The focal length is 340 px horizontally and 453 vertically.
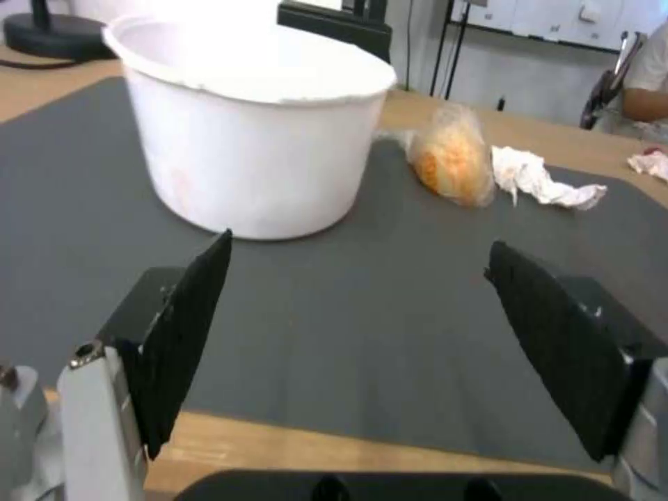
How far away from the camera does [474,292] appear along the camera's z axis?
25.0cm

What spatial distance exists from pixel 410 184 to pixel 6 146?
0.37 metres

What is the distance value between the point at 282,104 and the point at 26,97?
0.35 metres

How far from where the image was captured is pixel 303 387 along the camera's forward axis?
0.17 m

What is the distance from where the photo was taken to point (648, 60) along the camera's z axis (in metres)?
1.61

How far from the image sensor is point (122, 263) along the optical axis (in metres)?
0.21

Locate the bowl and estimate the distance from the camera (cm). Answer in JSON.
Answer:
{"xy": [257, 126], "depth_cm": 20.1}

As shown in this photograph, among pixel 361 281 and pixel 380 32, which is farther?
pixel 380 32

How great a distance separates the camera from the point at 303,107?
0.20 meters

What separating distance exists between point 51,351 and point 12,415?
0.12 metres

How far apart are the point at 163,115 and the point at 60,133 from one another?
18.9 centimetres

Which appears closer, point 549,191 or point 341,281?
point 341,281

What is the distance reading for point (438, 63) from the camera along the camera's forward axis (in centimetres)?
259.1

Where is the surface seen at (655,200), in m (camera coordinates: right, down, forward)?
(0.464, -0.056, 0.481)

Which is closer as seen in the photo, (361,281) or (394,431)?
(394,431)

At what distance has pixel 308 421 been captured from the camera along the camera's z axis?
0.16 m

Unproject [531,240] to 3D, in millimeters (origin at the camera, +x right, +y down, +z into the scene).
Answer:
(192, -9, 325)

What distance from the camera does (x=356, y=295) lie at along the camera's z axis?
22.7 cm
